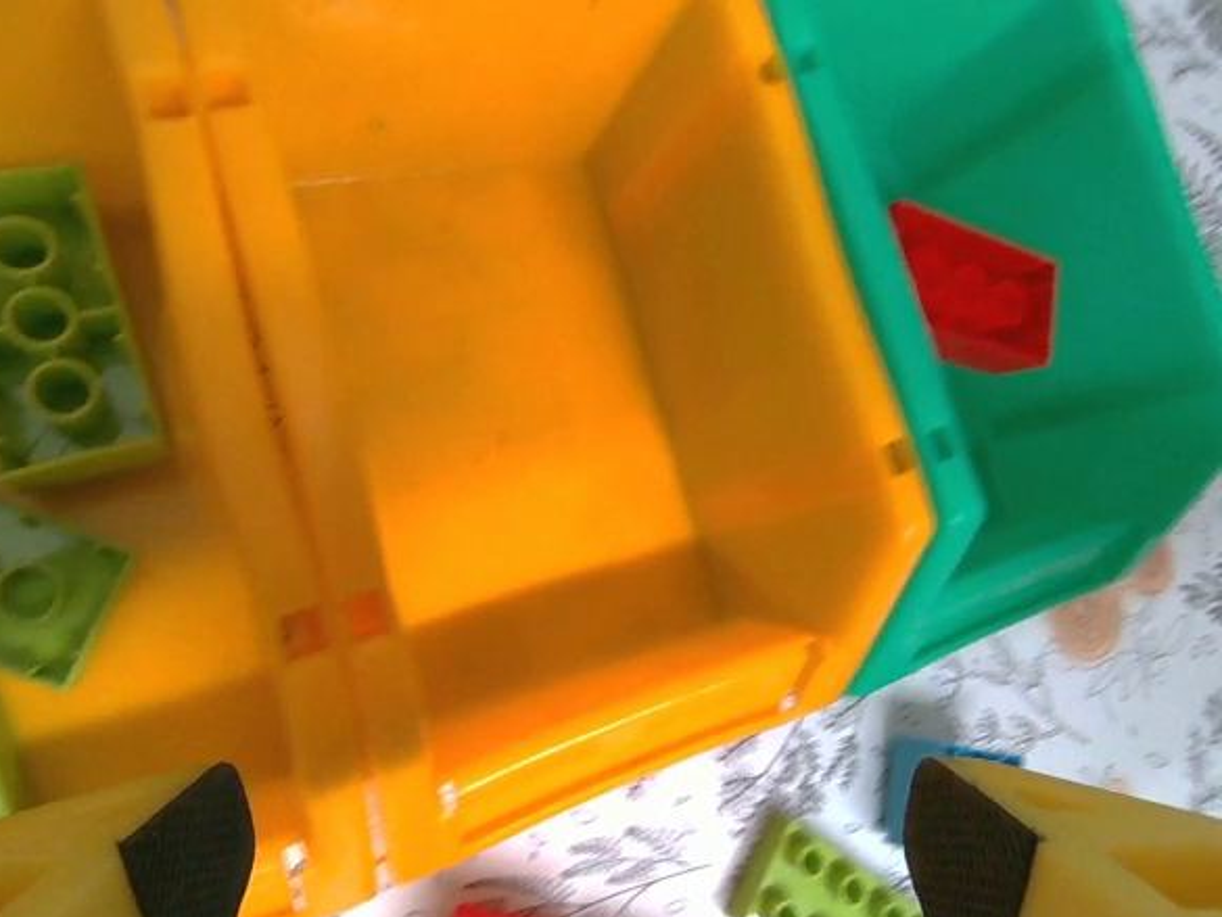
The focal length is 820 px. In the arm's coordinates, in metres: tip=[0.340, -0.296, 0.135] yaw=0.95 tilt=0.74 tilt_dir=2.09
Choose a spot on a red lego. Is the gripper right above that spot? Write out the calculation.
Red lego: pixel (982, 287)
Spot straight below the gripper: (435, 747)
Error right in the picture ≈ 0.150 m
Error up in the picture ≈ 0.120 m
Picture right, in the arm's axes = (cos(yaw), sin(yaw)) = (cos(0.95), sin(0.95)) = (0.582, 0.813)
Picture up, in the arm's axes = (-sin(yaw), cos(yaw)) = (-0.813, 0.582)
Move = error right × picture right + error up × picture up = 0.150 × (0.582, 0.813) + 0.120 × (-0.813, 0.582) = (-0.010, 0.192) m
Goal = tip + move = (0.340, -0.296) + (-0.010, 0.192) = (0.330, -0.104) m
Distance to move = √((-0.010)² + 0.192²) = 0.192 m
Lined up (within 0.02 m)? 0.192 ≥ 0.02, so no
